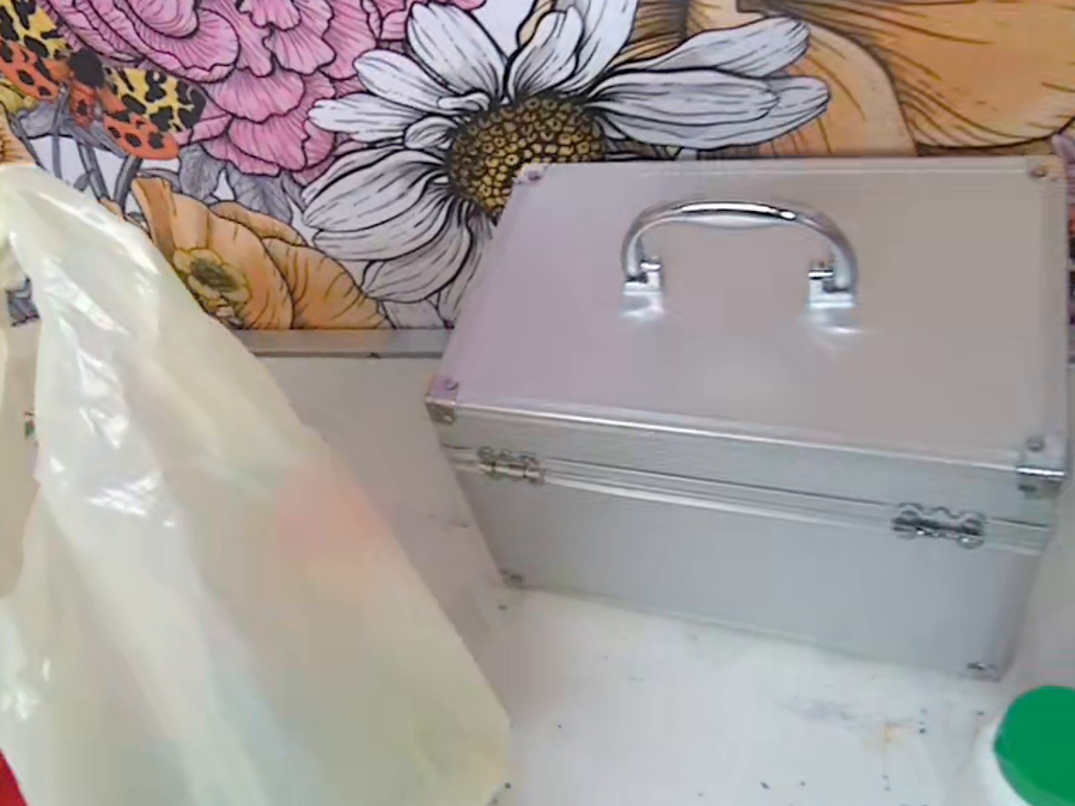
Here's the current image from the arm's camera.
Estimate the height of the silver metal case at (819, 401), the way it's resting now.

about 0.171m

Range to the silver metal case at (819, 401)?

about 0.372m

